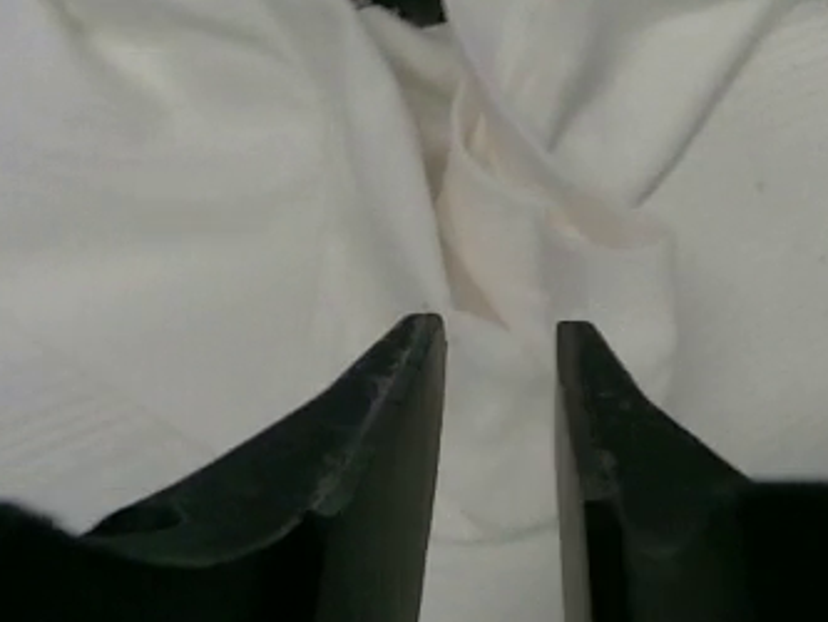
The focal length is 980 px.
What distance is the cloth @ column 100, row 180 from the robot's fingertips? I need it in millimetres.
Around 144 mm, I'd say.
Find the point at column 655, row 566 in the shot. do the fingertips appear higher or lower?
In the shot, the fingertips appear higher than the point at column 655, row 566.
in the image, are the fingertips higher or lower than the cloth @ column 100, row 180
The fingertips are lower in the image.
